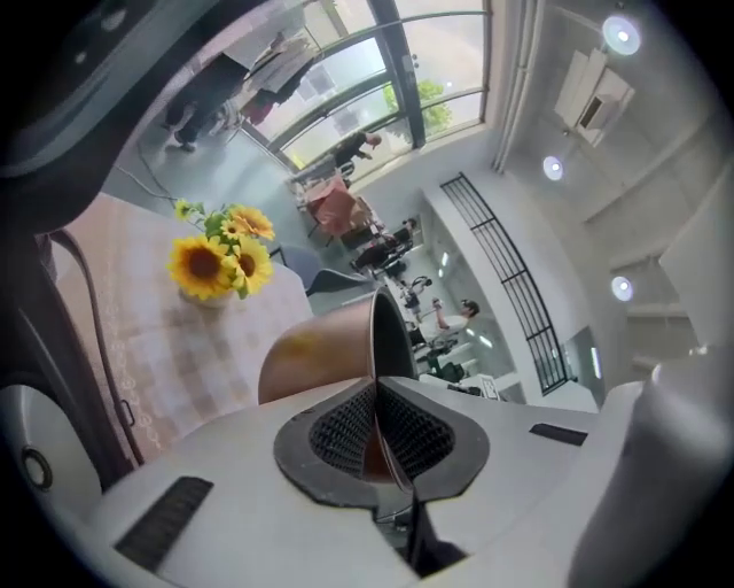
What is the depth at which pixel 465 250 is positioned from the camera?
3.945m

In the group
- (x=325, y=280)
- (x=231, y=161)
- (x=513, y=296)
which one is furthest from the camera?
(x=513, y=296)

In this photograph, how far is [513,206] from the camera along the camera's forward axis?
360.9 centimetres

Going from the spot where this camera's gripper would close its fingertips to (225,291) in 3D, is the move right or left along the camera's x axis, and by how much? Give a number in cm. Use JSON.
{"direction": "left", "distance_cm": 21.7}

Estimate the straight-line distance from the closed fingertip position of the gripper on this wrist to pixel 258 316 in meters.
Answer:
0.357

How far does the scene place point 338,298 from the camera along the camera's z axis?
249.1cm

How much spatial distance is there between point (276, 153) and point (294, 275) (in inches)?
125.20

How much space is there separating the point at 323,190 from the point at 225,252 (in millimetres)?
2509

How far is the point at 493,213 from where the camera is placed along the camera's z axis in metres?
3.769

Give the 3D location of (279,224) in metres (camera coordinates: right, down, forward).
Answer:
(-1.110, -0.813, 1.838)

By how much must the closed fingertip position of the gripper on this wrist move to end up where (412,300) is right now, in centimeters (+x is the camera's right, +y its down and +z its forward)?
(51.5, 4.3, 217.6)

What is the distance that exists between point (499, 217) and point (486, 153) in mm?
1863

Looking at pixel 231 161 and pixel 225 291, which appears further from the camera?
pixel 231 161

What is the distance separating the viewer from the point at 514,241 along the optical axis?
11.717 feet

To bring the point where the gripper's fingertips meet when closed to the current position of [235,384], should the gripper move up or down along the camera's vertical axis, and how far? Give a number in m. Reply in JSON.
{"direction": "down", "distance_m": 0.105}

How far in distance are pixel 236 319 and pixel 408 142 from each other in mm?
4434

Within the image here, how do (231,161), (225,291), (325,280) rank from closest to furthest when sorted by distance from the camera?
1. (225,291)
2. (325,280)
3. (231,161)

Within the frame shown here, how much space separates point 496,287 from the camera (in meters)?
3.707

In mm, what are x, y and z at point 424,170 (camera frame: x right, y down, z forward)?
(1258, -2983, 3631)

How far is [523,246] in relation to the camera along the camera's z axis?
11.433 ft

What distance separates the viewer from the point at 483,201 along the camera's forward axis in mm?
3856

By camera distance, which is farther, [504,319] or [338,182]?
[504,319]

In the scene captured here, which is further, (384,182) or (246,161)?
(384,182)

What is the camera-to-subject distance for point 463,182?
4072 mm

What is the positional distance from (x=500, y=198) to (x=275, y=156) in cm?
530.8

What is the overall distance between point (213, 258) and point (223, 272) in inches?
0.87

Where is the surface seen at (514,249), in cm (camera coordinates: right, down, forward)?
(350.0, -107.6, 355.8)
